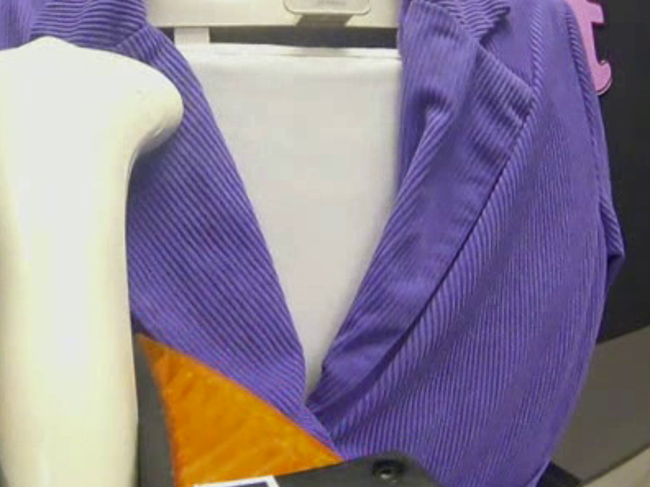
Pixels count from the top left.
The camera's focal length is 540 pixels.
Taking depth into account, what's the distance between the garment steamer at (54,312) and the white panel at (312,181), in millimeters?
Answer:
168 millimeters
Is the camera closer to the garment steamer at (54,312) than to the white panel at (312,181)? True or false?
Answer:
True
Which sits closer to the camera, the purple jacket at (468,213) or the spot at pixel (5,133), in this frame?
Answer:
The spot at pixel (5,133)
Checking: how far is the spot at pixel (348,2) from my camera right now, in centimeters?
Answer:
27.6 centimeters
